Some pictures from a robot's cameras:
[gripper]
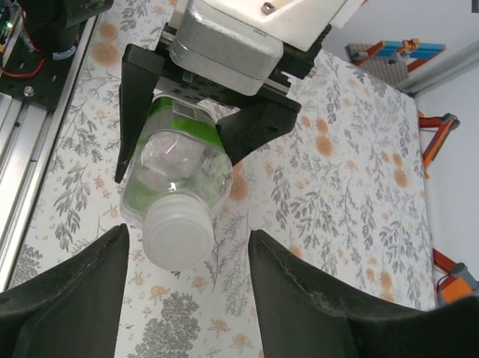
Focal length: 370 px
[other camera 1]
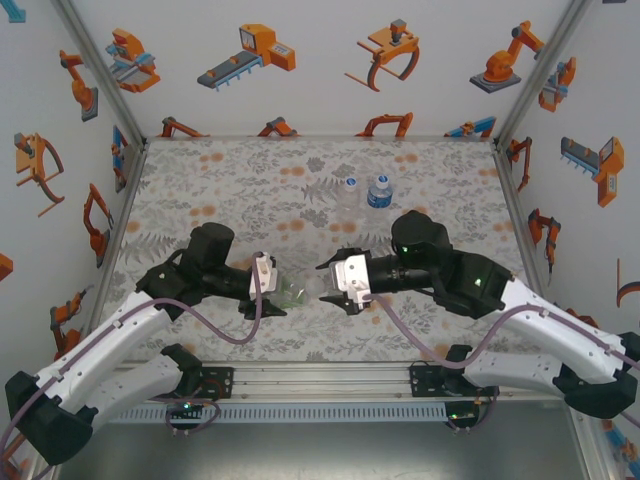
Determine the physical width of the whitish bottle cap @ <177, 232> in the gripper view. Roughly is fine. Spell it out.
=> Three centimetres
